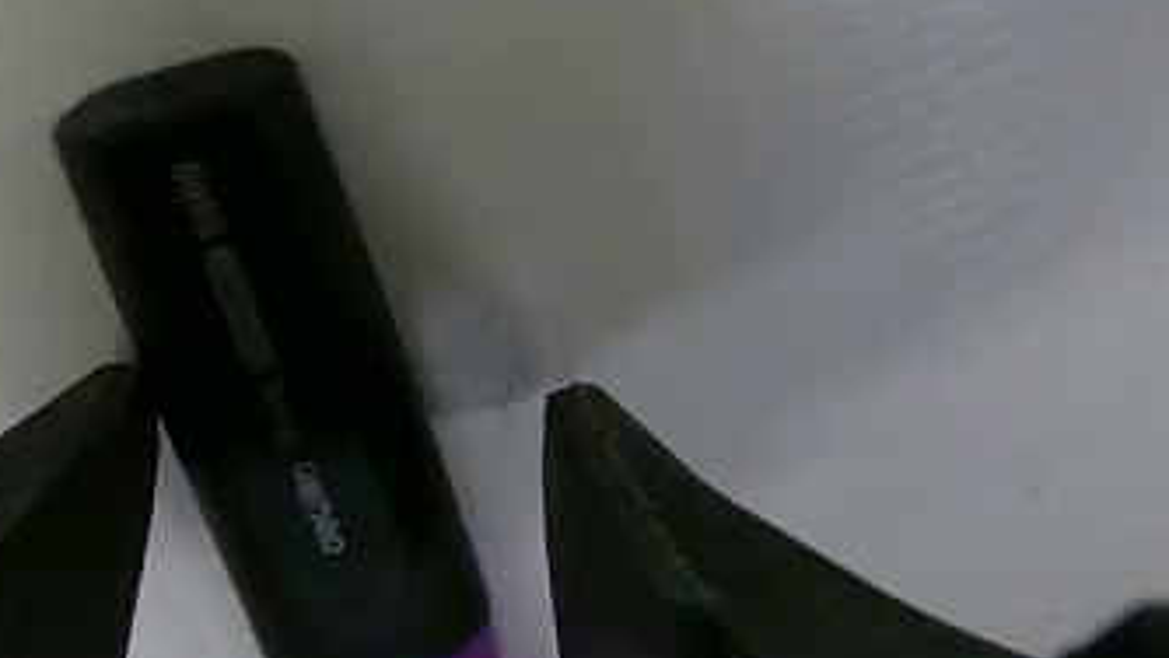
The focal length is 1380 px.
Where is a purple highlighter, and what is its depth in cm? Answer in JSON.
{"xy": [204, 180], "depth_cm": 12.7}
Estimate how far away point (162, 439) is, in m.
0.155
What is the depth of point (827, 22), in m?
0.137
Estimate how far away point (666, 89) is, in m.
0.139
